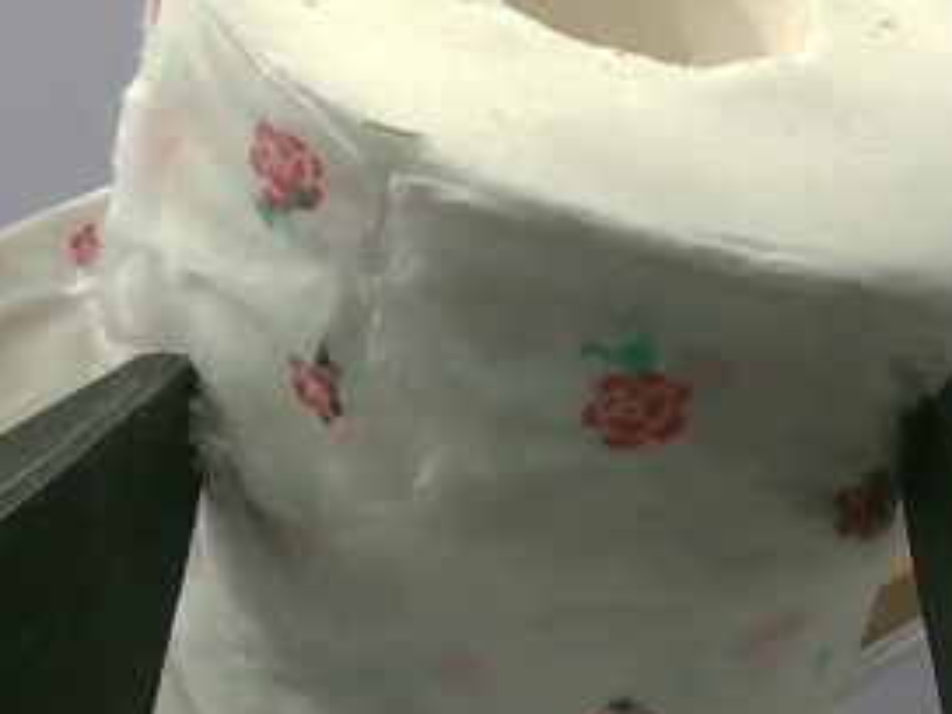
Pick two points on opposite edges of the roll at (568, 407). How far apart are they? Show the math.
True span ≈ 9.2 cm
Edge pixels: (117, 146), (875, 584)
Apparent span = sqrt((875 - 117)^2 + (584 - 146)^2) = 875 px
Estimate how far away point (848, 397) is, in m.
0.12
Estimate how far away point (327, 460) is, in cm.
12.7
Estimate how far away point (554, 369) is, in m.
0.12
